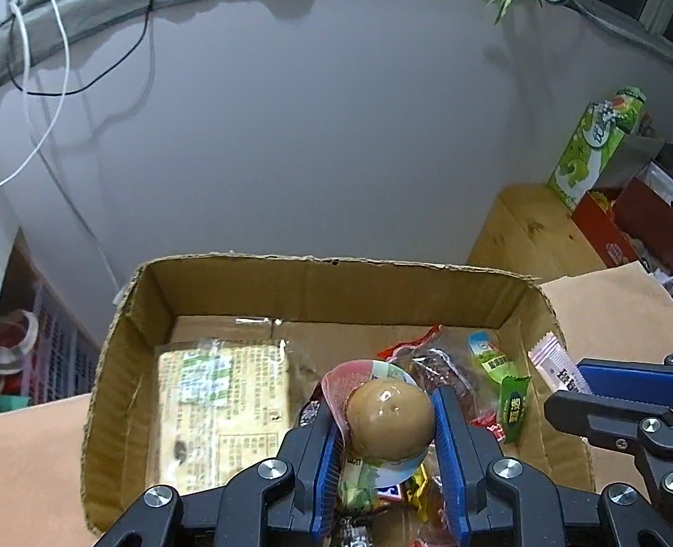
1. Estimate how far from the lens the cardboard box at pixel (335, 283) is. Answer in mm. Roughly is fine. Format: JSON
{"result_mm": 235}
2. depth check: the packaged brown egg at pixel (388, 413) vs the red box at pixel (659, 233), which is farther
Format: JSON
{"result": "red box"}
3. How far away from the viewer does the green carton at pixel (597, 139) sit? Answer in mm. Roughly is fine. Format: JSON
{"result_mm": 630}
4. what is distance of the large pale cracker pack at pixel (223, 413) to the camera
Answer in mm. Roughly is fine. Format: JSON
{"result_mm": 186}
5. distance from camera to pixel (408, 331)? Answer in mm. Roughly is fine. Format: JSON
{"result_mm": 261}
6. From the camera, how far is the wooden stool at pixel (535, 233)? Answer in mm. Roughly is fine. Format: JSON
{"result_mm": 708}
